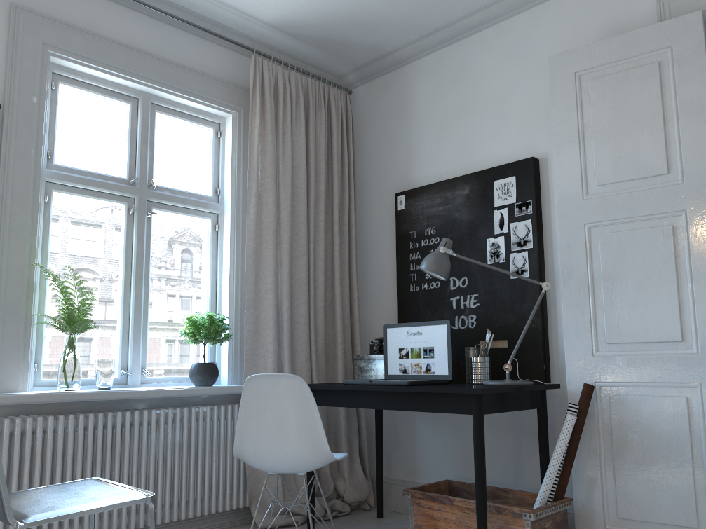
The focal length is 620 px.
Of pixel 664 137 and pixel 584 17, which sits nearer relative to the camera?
pixel 664 137

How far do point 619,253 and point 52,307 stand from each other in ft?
8.68

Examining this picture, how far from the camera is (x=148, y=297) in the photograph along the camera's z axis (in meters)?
3.32

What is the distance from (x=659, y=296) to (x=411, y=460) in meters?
1.70

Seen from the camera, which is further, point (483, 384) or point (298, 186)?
point (298, 186)

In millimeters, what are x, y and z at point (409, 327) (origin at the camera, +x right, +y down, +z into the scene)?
(297, 330, 3241)

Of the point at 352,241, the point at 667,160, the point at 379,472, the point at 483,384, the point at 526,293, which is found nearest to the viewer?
the point at 667,160

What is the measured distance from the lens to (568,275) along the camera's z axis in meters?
2.87

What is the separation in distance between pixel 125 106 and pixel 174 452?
6.09ft

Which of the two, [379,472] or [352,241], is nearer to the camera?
[379,472]

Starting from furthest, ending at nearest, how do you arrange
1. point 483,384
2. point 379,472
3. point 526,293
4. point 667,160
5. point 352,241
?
point 352,241, point 379,472, point 526,293, point 483,384, point 667,160

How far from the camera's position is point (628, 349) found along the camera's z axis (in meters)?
2.69

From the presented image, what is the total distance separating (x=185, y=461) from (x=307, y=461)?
0.85 meters

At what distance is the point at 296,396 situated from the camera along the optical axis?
100 inches

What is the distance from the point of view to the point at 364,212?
4.12 meters

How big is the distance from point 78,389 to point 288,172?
1628 mm

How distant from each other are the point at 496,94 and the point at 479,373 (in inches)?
61.5

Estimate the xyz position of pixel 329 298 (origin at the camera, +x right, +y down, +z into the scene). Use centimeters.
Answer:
(-15, 21, 383)

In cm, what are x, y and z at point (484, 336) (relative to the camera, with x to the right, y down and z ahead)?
(70, 38, 329)

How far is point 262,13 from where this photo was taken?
3.53 meters

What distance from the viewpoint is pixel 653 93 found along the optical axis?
2758 mm

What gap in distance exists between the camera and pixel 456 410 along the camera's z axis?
258cm

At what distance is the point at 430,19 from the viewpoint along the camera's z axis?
3602 mm
